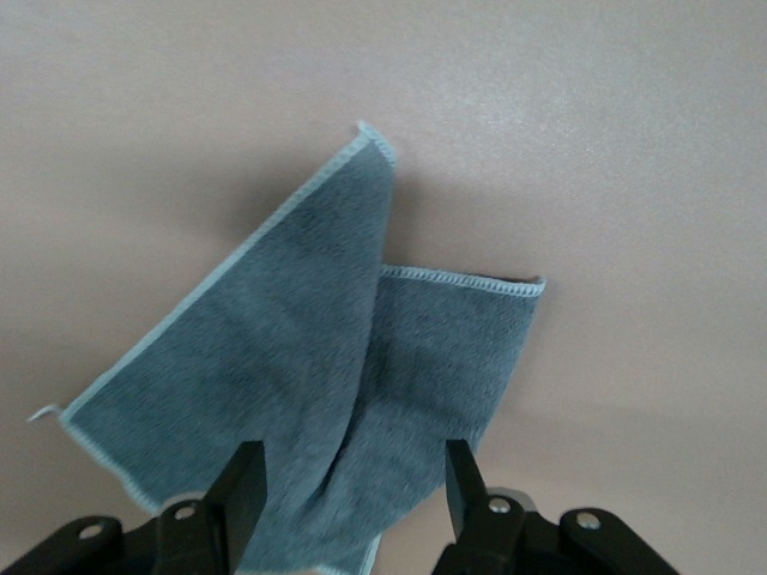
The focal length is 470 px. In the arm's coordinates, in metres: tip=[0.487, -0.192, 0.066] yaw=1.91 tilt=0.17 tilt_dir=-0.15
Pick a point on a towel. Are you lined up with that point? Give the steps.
Towel: pixel (352, 362)
Where the gripper would land: (375, 369)
Offset right in the picture ≈ -0.009 m
Offset up in the picture ≈ 0.007 m
Picture right, in the arm's axes = (cos(yaw), sin(yaw)) = (cos(1.91), sin(1.91)) = (-0.333, 0.943)
Picture up, in the arm's axes = (-sin(yaw), cos(yaw)) = (-0.943, -0.333)
Move = offset right × picture right + offset up × picture up = -0.009 × (-0.333, 0.943) + 0.007 × (-0.943, -0.333) = (-0.004, -0.011) m
Target = tip + move = (0.487, -0.192) + (-0.004, -0.011) = (0.483, -0.203) m
Distance to move = √((-0.004)² + (-0.011)²) = 0.012 m
Lined up (within 0.02 m)? 0.012 < 0.02, so yes
